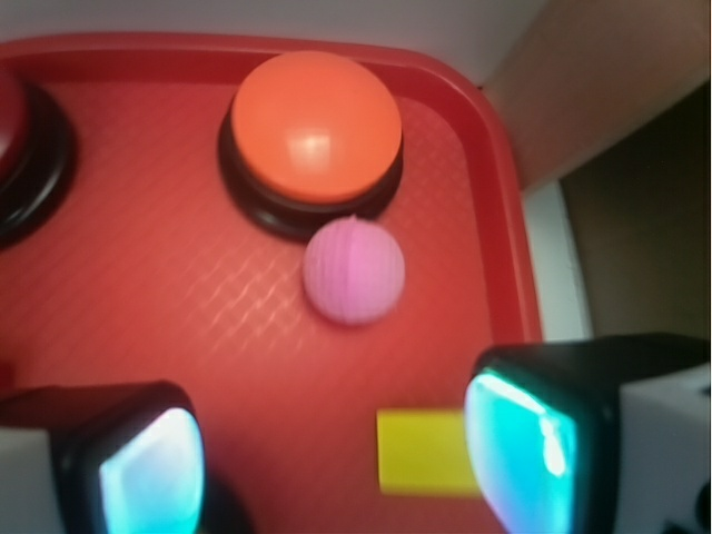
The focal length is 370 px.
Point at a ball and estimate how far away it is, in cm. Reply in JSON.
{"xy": [354, 264], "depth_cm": 13.6}
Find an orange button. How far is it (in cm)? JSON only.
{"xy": [317, 128], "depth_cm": 14.4}
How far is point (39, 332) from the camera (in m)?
0.141
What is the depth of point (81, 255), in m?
0.151
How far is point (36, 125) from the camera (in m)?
0.142
